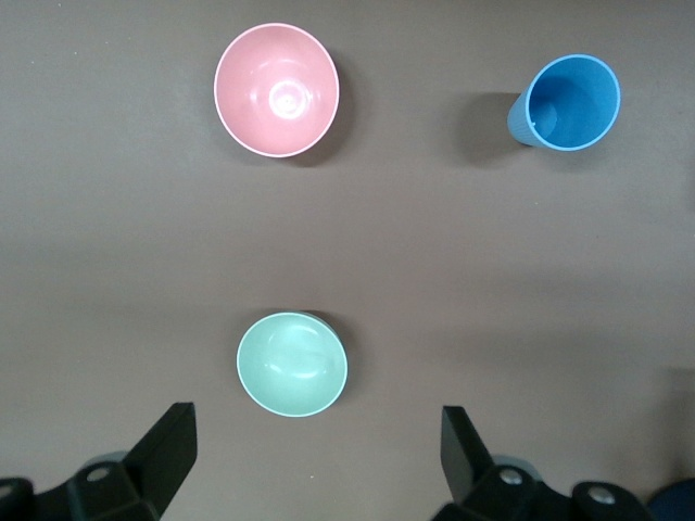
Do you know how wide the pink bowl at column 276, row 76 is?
About 13.5 cm.
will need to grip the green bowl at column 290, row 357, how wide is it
About 13.5 cm.
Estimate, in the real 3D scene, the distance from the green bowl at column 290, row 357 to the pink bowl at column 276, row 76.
About 34.7 cm.
